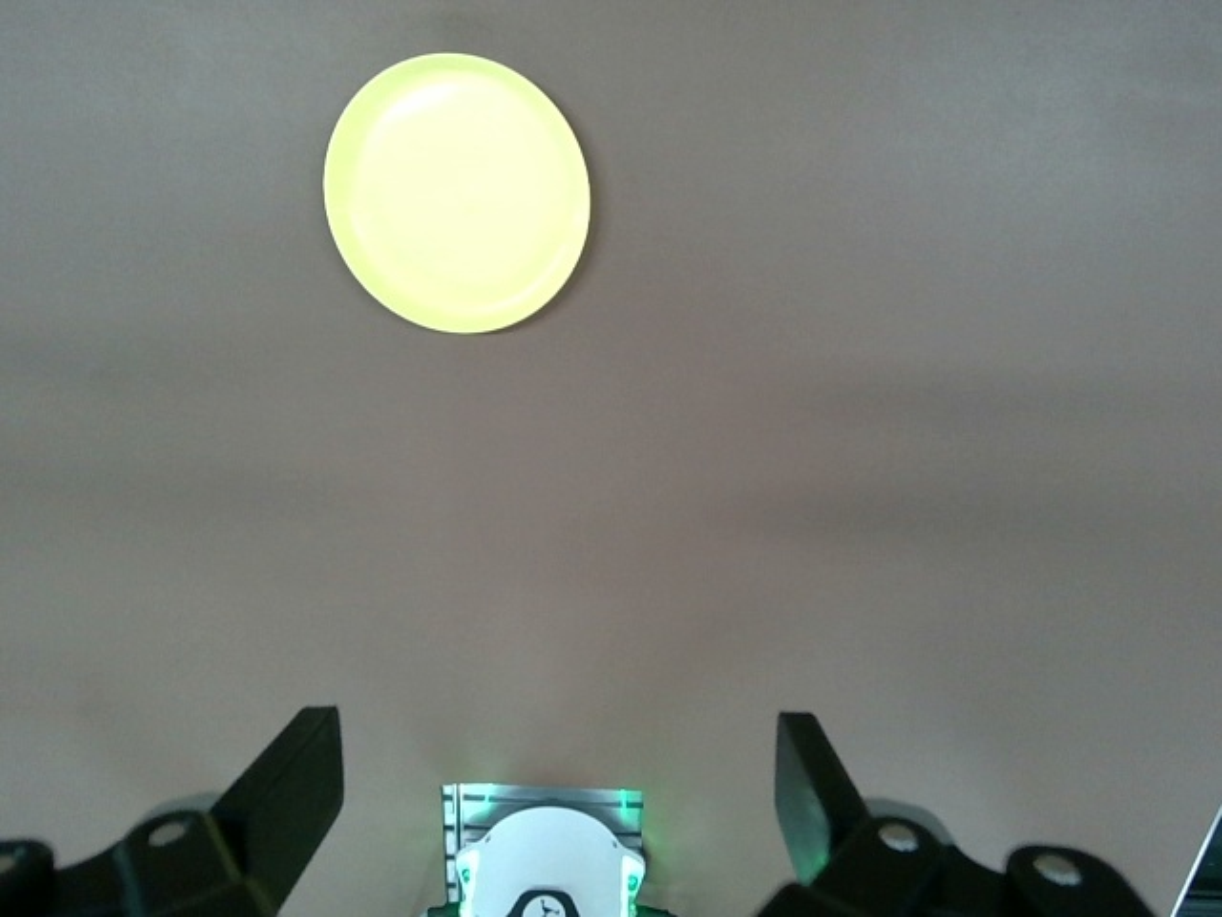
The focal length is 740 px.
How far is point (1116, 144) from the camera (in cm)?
52.0
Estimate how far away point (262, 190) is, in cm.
52.8
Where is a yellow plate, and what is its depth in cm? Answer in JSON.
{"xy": [455, 180], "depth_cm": 52.3}
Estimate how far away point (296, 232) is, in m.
0.538
